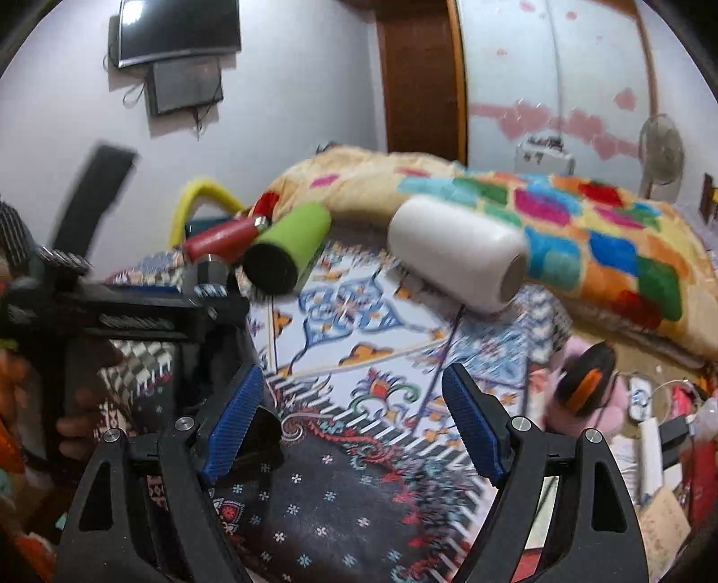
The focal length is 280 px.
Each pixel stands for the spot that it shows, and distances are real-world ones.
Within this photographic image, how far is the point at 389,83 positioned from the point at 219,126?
1.923m

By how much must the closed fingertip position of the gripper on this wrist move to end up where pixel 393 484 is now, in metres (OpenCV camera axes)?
(0.023, 0.069, 0.001)

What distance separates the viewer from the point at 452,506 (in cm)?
11.3

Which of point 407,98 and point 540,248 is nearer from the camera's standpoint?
point 540,248

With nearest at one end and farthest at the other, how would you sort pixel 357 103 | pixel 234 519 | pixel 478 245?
1. pixel 234 519
2. pixel 478 245
3. pixel 357 103

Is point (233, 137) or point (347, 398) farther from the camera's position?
point (233, 137)

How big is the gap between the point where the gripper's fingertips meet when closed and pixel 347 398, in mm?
65

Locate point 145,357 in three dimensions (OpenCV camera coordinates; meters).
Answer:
(-0.208, 0.061, 0.220)

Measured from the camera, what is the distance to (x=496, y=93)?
1.341 metres

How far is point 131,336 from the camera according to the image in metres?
0.097

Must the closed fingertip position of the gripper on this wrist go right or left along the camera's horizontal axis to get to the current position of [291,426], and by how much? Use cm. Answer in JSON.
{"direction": "left", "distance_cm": 4.0}

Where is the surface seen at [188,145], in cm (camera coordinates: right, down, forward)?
(-83.3, -78.1, 108.8)

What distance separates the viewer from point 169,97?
32.36 inches

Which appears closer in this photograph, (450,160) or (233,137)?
(233,137)

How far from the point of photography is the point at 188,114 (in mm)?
1005

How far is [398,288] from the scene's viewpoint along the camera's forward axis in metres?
0.292

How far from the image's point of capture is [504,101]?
1.345 metres

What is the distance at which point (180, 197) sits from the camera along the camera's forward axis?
1.158 m

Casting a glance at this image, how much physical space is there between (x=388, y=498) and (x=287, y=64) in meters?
2.167

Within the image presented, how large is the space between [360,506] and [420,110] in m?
2.924

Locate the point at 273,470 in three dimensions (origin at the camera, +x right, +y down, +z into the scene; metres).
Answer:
(-0.047, 0.104, 0.139)

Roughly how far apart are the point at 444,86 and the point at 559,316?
8.669 feet

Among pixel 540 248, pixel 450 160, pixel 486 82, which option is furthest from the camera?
pixel 450 160

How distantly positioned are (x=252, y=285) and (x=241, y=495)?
9.55 inches

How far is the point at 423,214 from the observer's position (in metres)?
0.256

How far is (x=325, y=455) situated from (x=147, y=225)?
4.577 feet

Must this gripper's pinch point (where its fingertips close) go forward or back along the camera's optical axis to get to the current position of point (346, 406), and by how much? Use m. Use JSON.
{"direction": "forward", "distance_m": 0.050}
